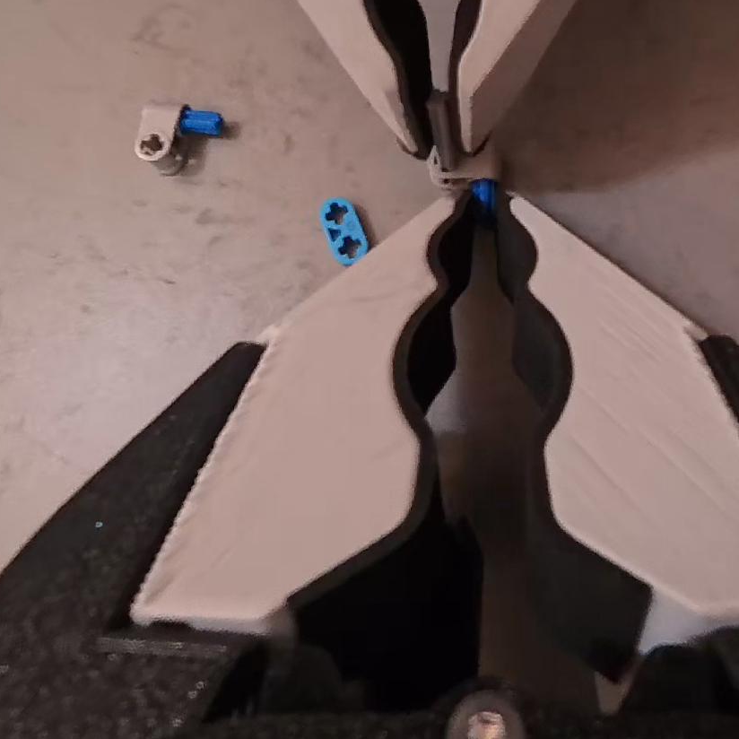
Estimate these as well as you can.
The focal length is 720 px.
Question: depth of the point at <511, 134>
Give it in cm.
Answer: Somewhere near 15.0 cm.

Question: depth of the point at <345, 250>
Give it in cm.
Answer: Somewhere near 15.6 cm.

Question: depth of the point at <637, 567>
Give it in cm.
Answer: Somewhere near 6.7 cm.

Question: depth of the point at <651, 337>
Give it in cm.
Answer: Somewhere near 9.1 cm.

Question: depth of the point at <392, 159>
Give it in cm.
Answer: Somewhere near 15.6 cm.

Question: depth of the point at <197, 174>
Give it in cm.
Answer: Somewhere near 16.4 cm.

